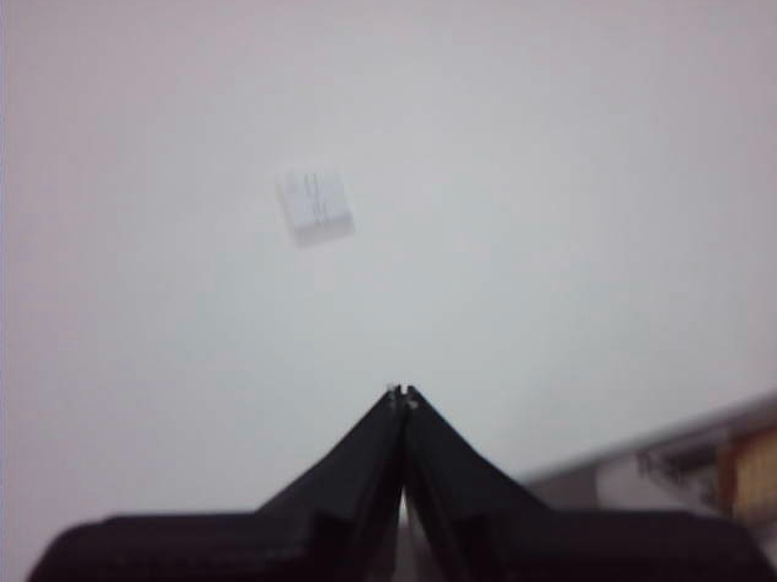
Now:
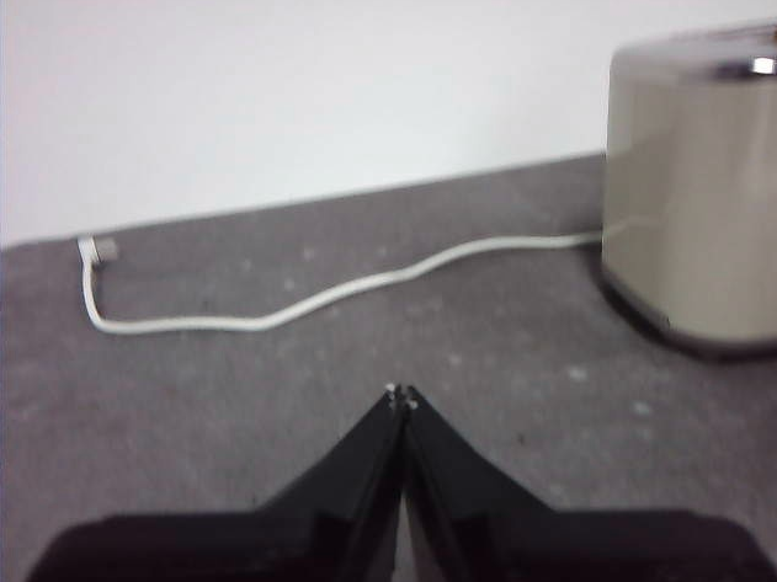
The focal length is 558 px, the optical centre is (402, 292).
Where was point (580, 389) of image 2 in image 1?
out of view
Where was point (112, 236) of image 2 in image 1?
out of view
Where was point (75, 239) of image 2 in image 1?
out of view
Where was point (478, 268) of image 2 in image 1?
out of view
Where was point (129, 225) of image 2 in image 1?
out of view
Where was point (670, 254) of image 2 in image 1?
out of view
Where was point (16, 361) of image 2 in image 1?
out of view
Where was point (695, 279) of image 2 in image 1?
out of view
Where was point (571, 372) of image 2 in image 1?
out of view
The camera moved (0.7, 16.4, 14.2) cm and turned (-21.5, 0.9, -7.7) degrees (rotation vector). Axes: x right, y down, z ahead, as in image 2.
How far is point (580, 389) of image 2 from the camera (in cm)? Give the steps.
Same point in image 1: out of view, so can't triangulate
Depth ≈ 33.9 cm
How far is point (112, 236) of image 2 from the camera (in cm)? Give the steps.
Same point in image 1: out of view, so can't triangulate
Depth ≈ 69.4 cm
